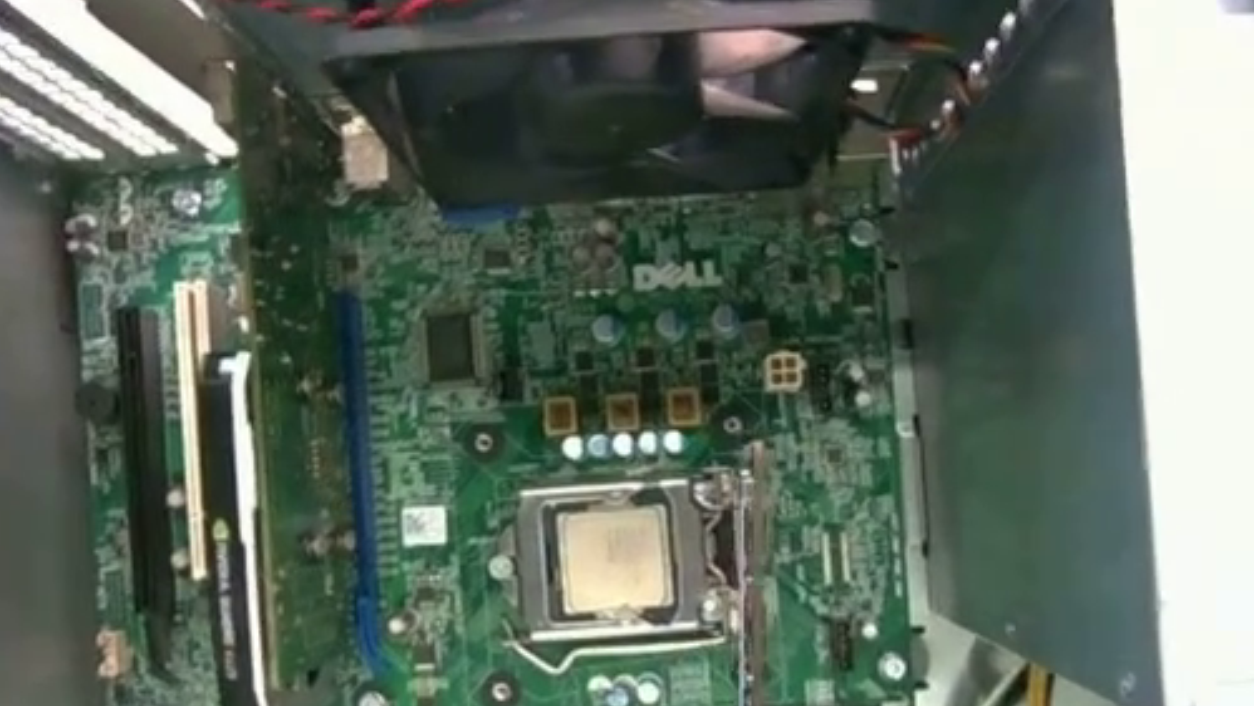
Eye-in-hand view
For the processor socket, the width is 5.6 cm.
In camera coordinates, the processor socket has a depth of 29.6 cm.
The distance separating the processor socket at (611, 556) and the motherboard at (423, 458) is roughly 6.4 cm.
